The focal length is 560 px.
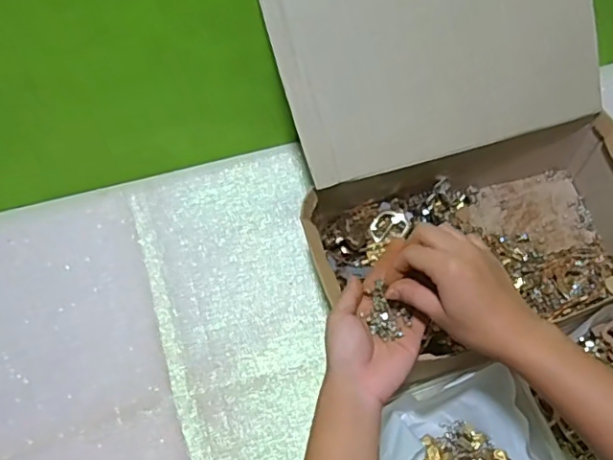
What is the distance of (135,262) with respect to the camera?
0.665 meters

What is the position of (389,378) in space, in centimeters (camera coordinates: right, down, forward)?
(6.5, 11.7, 42.1)

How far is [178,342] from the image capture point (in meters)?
0.606

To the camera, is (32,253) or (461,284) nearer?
(461,284)

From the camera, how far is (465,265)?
388mm

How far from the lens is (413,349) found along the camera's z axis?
1.442 feet

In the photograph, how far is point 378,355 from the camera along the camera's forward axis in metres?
0.437

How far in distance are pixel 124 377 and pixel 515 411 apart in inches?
15.63

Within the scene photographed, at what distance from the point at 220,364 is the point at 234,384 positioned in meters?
0.027

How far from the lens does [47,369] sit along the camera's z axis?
2.007ft

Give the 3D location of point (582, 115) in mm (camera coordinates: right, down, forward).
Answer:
(296, -121, 582)

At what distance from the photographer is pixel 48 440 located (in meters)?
0.573

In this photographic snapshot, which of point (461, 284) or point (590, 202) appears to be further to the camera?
point (590, 202)

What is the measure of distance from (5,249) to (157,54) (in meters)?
0.283

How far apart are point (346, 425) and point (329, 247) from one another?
272 mm

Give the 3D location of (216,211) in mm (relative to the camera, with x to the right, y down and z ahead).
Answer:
(-99, -16, 691)

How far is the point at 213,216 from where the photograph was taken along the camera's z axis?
688mm

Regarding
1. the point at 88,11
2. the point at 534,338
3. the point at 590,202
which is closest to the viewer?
the point at 534,338

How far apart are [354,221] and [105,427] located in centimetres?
32.7

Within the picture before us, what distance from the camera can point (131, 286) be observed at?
64.9 cm

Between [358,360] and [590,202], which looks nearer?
[358,360]

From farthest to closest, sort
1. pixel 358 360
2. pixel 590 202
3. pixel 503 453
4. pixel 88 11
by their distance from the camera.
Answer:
pixel 590 202, pixel 88 11, pixel 503 453, pixel 358 360

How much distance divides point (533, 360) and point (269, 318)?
0.315 meters
